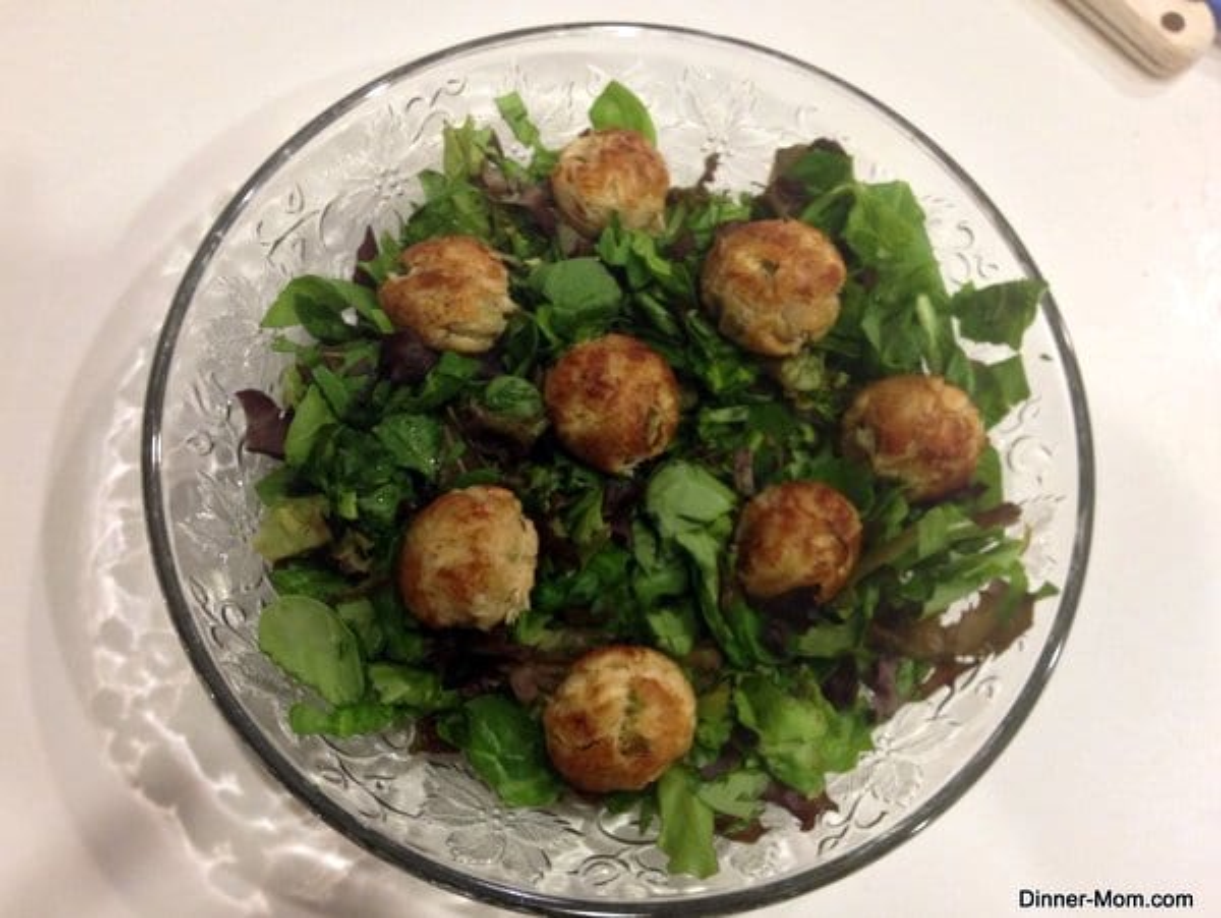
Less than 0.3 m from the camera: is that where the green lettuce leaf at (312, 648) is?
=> no
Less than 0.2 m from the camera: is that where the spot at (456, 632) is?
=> no
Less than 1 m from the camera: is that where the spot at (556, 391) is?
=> yes
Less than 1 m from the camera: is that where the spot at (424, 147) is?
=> yes
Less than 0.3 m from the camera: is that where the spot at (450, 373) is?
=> no
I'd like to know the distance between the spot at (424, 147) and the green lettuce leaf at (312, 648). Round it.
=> Somewhere around 19 cm.
